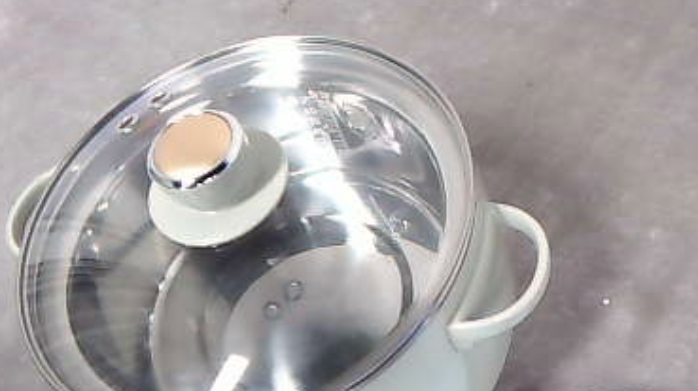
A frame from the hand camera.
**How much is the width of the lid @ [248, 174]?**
Around 23.8 cm

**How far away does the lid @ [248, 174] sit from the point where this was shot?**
Around 39.0 cm

